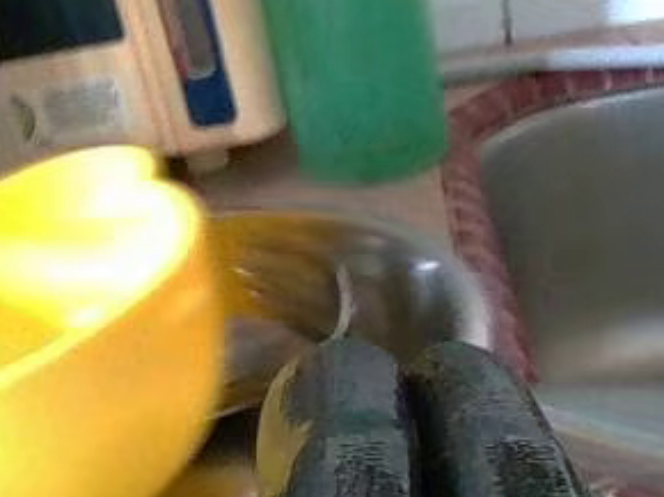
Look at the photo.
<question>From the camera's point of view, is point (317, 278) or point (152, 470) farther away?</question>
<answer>Between point (152, 470) and point (317, 278), the one lying at greater depth is point (317, 278).</answer>
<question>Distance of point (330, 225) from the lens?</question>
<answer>Point (330, 225) has a depth from the camera of 24.5 cm.</answer>
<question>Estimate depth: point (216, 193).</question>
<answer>Point (216, 193) lies at roughly 35.6 cm from the camera.</answer>
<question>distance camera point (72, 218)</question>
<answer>Point (72, 218) lies at roughly 22.1 cm from the camera.</answer>
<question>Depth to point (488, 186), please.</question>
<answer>Seen from the camera, point (488, 186) lies at a depth of 40.2 cm.</answer>
